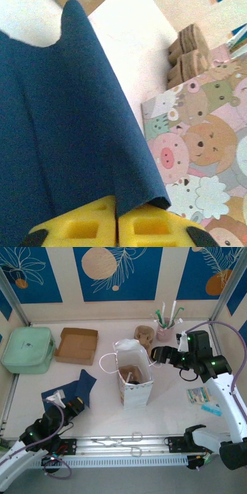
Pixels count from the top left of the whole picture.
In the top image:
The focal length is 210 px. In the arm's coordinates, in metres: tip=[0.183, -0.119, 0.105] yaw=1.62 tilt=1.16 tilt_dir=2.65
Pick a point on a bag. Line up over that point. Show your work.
Bag: at (220, 155)
Spot straight below the gripper: (19, 215)
Error right in the image ≈ 0.176 m
Error up in the image ≈ 0.065 m
Image right, in the arm's axes = (cos(yaw), sin(yaw)) = (cos(1.62), sin(1.62)) = (-0.049, 0.999)
Image up, in the arm's axes = (-sin(yaw), cos(yaw)) = (-0.999, -0.049)
Move = error right × image right + error up × image up = 0.176 × (-0.049, 0.999) + 0.065 × (-0.999, -0.049) = (-0.074, 0.173) m
Target = tip + move = (0.183, -0.119) + (-0.074, 0.173) = (0.109, 0.054) m
Distance to move = √((-0.074)² + 0.173²) = 0.188 m
Lined up before the move (within 0.02 m)? 0.188 ≥ 0.02, so no
